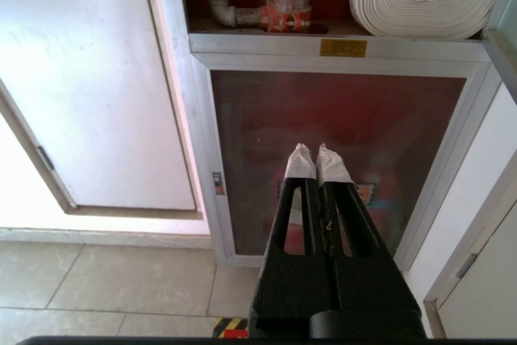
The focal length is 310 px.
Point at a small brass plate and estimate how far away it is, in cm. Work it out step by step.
Location: (343, 47)
Edges: (320, 47), (366, 48)
Size in the image = √((366 − 320)² + (48 − 47)²) = 46 px
Actual size ≈ 9.0 cm
Distance = focal length × actual size ÷ size in the image = 310 × 9.0 ÷ 46 = 60.7 cm
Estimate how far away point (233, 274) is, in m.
1.293
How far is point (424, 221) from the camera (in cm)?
96.6
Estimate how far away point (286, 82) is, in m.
0.680
